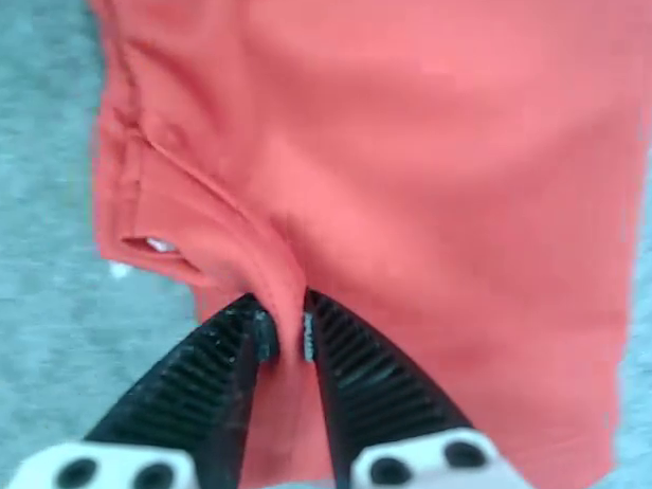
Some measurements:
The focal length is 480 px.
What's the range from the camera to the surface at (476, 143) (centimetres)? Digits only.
14
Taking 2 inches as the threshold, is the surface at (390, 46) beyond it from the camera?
yes
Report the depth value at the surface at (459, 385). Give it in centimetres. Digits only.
16
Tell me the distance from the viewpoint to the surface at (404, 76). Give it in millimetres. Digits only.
132
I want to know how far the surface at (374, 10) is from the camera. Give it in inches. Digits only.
5
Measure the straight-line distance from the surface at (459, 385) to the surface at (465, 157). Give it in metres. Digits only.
0.08
